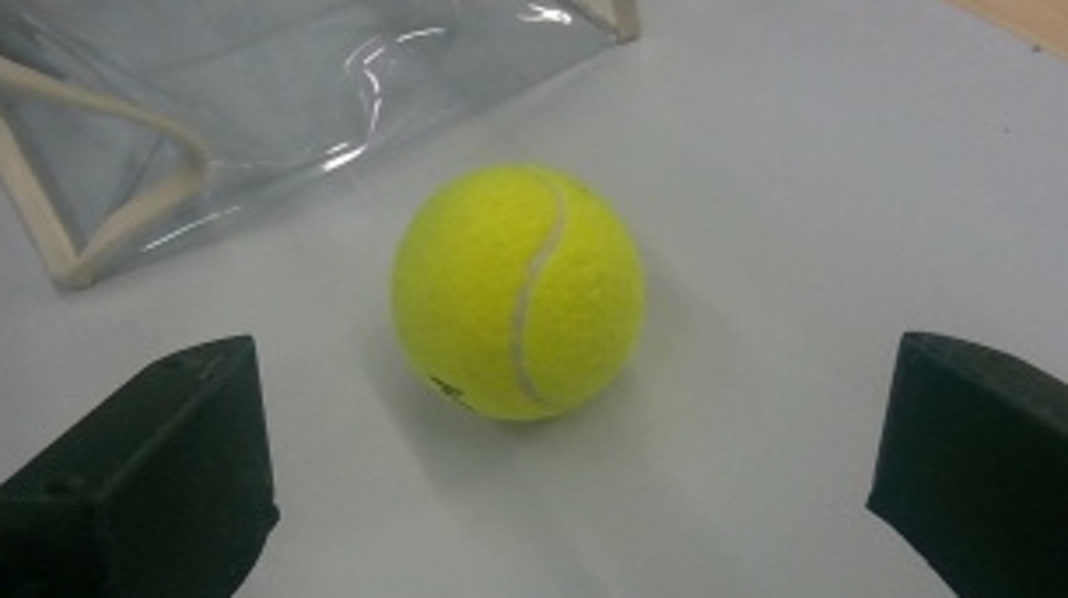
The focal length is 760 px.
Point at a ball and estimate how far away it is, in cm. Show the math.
Pixel: (516, 288)
Edges: (519, 166), (519, 421)
Span in the image = 421 − 166 = 255 px
Physical span ≈ 6.4 cm
Distance from the camera = focal length × physical span / span in the image = 760 × 6.4 / 255 = 19.1 cm
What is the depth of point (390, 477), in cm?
21.1
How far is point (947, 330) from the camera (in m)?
0.226
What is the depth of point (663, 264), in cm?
25.0
